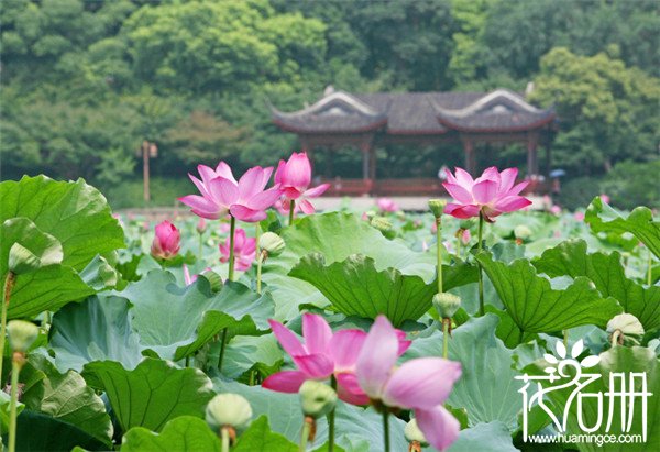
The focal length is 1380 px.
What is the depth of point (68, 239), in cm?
346.5
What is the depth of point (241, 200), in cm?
349.3
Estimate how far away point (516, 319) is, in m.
3.597
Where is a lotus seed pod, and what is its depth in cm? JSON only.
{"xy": [229, 411], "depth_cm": 232.6}
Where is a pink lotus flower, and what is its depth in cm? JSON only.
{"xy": [323, 357], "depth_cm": 244.0}
